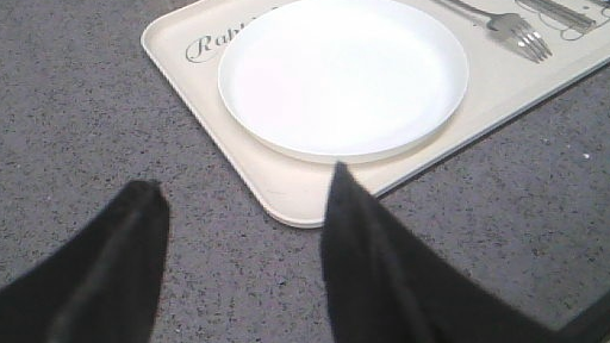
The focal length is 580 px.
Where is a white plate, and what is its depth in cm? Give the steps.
Location: (332, 79)
Edges: (218, 79), (467, 79)
Apparent span = 467 - 218 = 249 px
Physical span ≈ 18.0 cm
Depth = focal length · physical span / apparent span = 580 · 18.0 / 249 = 41.9 cm
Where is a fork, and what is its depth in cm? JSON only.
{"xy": [510, 26], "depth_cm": 46.4}
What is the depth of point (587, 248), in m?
0.324
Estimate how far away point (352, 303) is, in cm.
10.3
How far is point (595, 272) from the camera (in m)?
0.313
